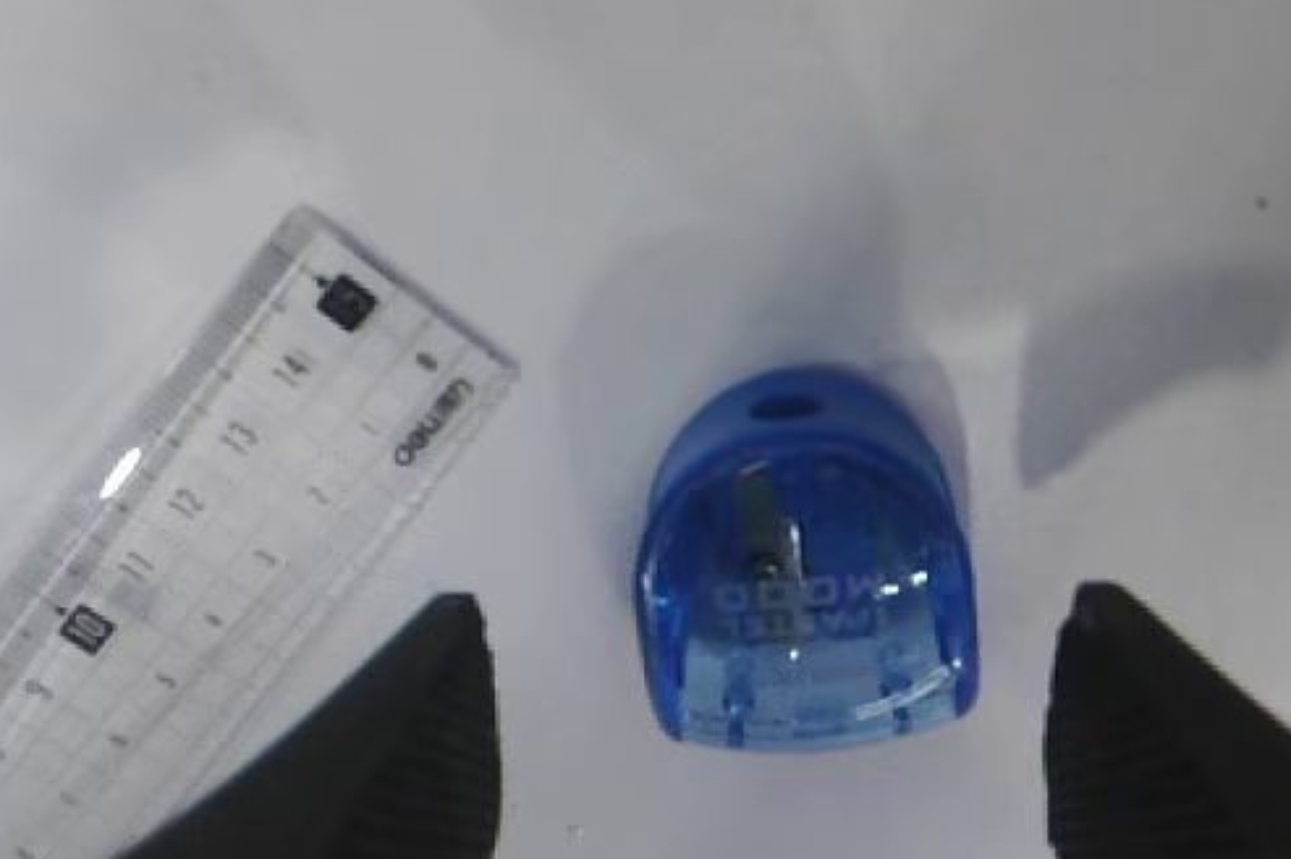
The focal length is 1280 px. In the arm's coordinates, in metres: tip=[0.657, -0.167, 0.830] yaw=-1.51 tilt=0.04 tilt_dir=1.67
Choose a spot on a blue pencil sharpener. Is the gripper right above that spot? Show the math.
Blue pencil sharpener: at (805, 590)
Spot straight below the gripper: (768, 551)
Offset right in the picture ≈ 0.004 m
Offset up in the picture ≈ -0.004 m
Picture right, in the arm's axes = (cos(yaw), sin(yaw)) = (cos(-1.51), sin(-1.51)) = (0.061, -0.998)
Picture up, in the arm's axes = (-sin(yaw), cos(yaw)) = (0.998, 0.061)
Move = offset right * picture right + offset up * picture up = 0.004 * (0.061, -0.998) + (-0.004) * (0.998, 0.061) = (-0.004, -0.004) m
Target = tip + move = (0.657, -0.167) + (-0.004, -0.004) = (0.653, -0.171) m
Distance to move = sqrt((-0.004)^2 + (-0.004)^2) = 0.006 m
Lined up (within 0.02 m)? 0.006 < 0.02, so yes
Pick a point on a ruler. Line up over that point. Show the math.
Ruler: at (252, 491)
Spot straight below the gripper: (768, 551)
Offset right in the picture ≈ -0.060 m
Offset up in the picture ≈ -0.003 m
Picture right, in the arm's axes = (cos(yaw), sin(yaw)) = (cos(-1.51), sin(-1.51)) = (0.061, -0.998)
Picture up, in the arm's axes = (-sin(yaw), cos(yaw)) = (0.998, 0.061)
Move = offset right * picture right + offset up * picture up = -0.060 * (0.061, -0.998) + (-0.003) * (0.998, 0.061) = (-0.007, 0.060) m
Target = tip + move = (0.657, -0.167) + (-0.007, 0.060) = (0.650, -0.107) m
Distance to move = sqrt((-0.007)^2 + 0.060^2) = 0.060 m
Lined up before the move (within 0.02 m)? 0.060 >= 0.02, so no
